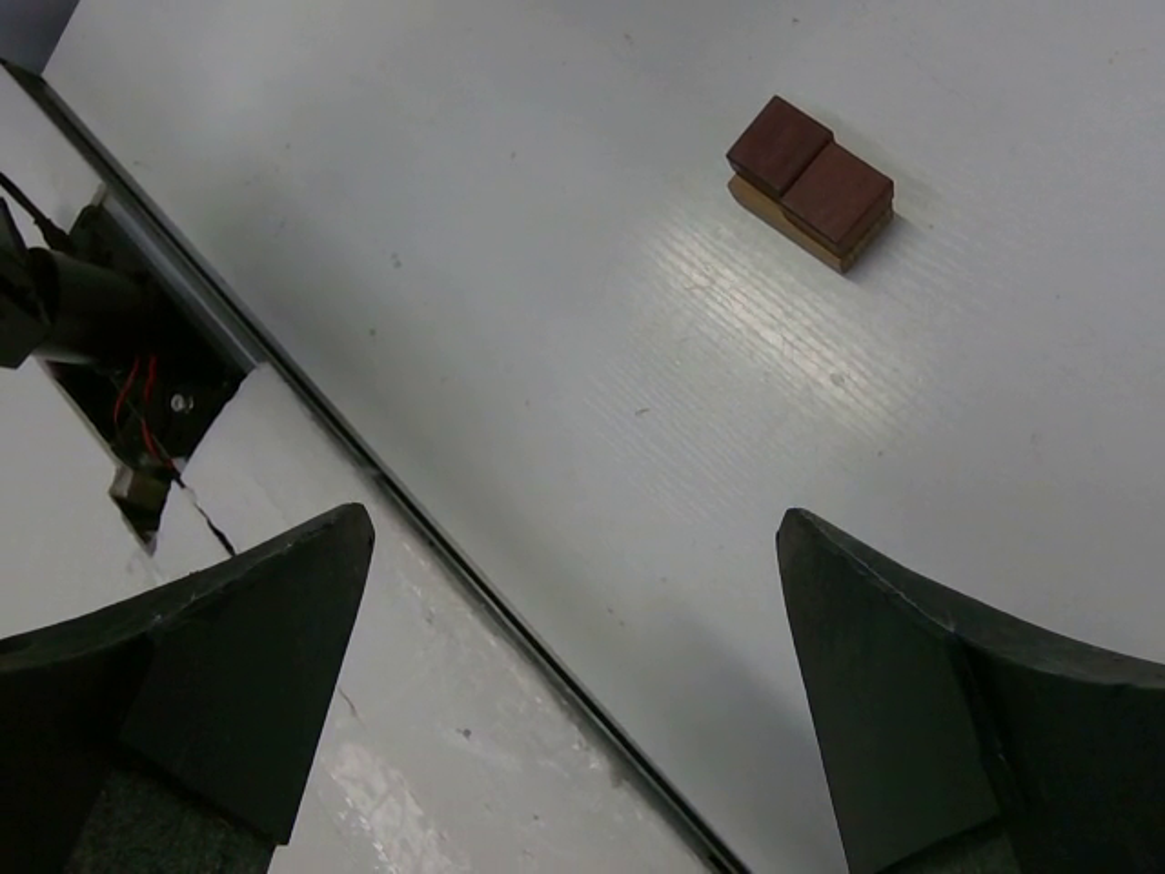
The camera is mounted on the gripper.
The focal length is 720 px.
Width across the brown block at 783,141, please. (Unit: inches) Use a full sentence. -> The true width of the brown block at 783,141 is 1.2 in.
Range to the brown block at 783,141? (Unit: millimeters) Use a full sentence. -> The brown block at 783,141 sits 272 mm from the camera.
